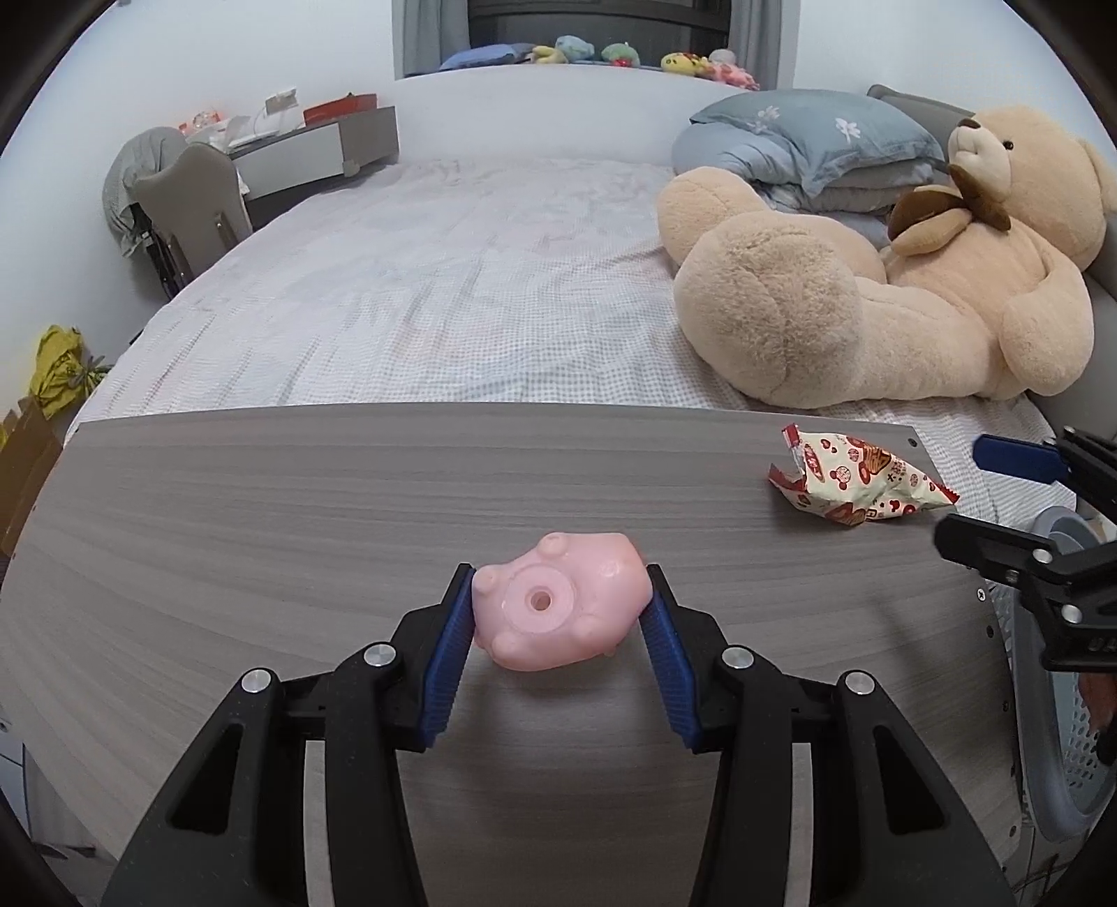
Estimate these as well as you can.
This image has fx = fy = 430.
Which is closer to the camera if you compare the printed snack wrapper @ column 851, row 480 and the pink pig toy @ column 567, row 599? the pink pig toy
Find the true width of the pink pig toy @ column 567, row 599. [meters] 0.045m
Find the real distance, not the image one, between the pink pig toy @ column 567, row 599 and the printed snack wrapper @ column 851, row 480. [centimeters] 15.5cm
